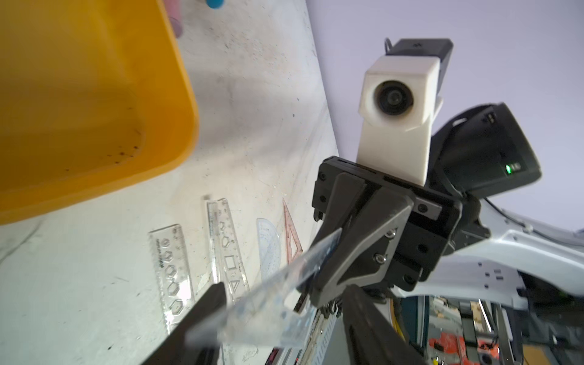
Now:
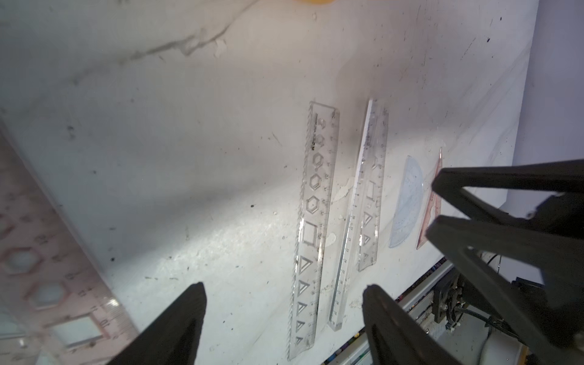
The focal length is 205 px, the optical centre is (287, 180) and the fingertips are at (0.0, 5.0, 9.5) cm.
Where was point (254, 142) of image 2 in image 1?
[96, 295]
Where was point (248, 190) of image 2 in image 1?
[101, 338]
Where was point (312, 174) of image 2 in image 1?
[169, 284]
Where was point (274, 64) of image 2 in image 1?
[102, 225]
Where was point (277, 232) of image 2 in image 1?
[145, 352]
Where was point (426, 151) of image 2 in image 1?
[271, 206]
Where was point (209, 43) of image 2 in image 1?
[20, 246]
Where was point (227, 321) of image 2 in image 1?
out of view
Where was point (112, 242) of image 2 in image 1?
out of view
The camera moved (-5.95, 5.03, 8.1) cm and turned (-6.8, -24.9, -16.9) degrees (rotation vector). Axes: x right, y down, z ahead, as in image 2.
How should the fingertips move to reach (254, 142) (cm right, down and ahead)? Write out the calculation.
In image 1: (96, 295)
Lens distortion: small, but non-square pixels can throw off triangulation
Depth ~ 13.6 cm
Right of the camera ~ -2.2 cm
Down from the camera ~ -2.3 cm
Offset = (right, down, depth) - fingertips = (-2.2, -2.3, 13.6) - (0.0, 5.0, 9.5) = (-2.2, -7.3, 4.1) cm
Would the fingertips close on that exact spot? no
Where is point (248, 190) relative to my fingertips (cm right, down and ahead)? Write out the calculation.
In image 1: (101, 338)
Lens distortion: small, but non-square pixels can throw off triangulation
Depth ~ 13.9 cm
Right of the camera = (x - centre x) * depth / focal length = (248 - 287) * 13.9 / 205 = -2.6 cm
Down from the camera = (y - centre y) * depth / focal length = (190 - 180) * 13.9 / 205 = 0.7 cm
Offset = (right, down, depth) - fingertips = (-2.6, 0.7, 13.9) - (0.0, 5.0, 9.5) = (-2.6, -4.3, 4.4) cm
Would the fingertips close on that exact spot? no
